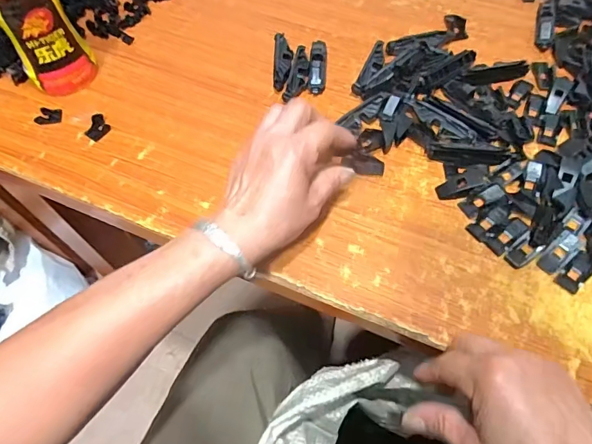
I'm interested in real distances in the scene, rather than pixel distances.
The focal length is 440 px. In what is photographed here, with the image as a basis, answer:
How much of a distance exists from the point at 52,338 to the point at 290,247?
0.617ft

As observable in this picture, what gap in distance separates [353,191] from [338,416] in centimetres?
22.1

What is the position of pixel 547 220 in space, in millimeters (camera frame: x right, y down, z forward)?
(219, -2, 380)

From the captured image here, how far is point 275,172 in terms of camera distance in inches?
12.85

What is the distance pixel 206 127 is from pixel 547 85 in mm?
361

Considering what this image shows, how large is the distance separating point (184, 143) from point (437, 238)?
26.3 cm

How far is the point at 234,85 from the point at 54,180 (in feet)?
0.679

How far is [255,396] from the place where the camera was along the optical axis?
0.449 meters

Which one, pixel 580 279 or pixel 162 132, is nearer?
pixel 580 279

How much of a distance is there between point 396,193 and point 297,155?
0.127 m

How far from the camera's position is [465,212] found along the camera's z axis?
15.55 inches

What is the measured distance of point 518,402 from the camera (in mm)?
247

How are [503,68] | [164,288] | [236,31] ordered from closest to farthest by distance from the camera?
1. [164,288]
2. [503,68]
3. [236,31]

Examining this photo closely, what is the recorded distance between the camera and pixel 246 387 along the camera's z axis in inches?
17.73

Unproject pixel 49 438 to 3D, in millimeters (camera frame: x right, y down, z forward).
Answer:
(-148, 130, 269)

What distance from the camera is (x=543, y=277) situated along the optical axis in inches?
14.28

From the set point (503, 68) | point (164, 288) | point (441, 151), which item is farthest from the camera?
point (503, 68)

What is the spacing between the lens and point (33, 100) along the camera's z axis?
480 mm

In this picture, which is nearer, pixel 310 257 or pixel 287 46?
pixel 310 257

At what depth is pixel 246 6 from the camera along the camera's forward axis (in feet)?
1.792

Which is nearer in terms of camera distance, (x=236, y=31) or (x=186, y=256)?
(x=186, y=256)

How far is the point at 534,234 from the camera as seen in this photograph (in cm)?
37.6

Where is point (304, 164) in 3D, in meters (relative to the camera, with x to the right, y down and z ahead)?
(0.007, -0.043, 0.329)
